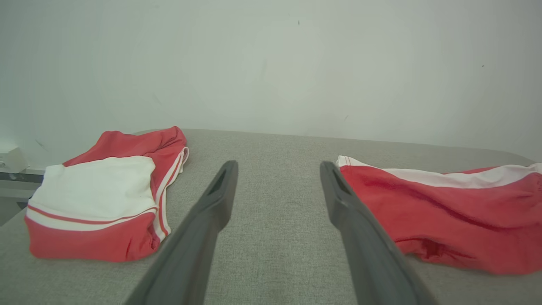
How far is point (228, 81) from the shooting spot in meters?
0.59

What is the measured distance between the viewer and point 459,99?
0.62 meters

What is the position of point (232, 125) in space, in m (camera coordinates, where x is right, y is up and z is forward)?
(-0.122, 0.117, 0.656)

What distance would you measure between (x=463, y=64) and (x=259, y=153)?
0.68 meters

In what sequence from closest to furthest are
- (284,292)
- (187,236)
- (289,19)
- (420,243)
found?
(187,236) → (284,292) → (420,243) → (289,19)

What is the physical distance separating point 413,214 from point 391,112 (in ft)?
1.67

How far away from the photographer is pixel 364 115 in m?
0.65

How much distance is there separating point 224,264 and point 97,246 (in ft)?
0.40

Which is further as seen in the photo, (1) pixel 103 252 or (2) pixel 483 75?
(2) pixel 483 75

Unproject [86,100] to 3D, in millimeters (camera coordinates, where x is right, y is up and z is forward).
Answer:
(-572, 189, 610)

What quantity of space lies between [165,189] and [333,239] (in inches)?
8.86

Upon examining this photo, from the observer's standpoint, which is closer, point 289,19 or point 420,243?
point 420,243

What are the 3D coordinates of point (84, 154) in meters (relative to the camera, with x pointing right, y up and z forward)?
(-0.268, 0.009, 0.283)

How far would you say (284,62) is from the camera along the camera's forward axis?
571mm

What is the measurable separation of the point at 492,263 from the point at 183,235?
305 millimetres

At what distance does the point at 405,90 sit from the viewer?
60.9 cm

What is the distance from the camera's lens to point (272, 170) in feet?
1.08

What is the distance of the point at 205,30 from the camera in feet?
1.74

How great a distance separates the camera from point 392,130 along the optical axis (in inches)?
26.34

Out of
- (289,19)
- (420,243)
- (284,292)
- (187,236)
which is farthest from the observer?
(289,19)

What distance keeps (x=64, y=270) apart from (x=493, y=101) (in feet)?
3.50

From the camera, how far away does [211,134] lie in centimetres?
45.1

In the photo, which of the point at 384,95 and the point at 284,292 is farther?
the point at 384,95
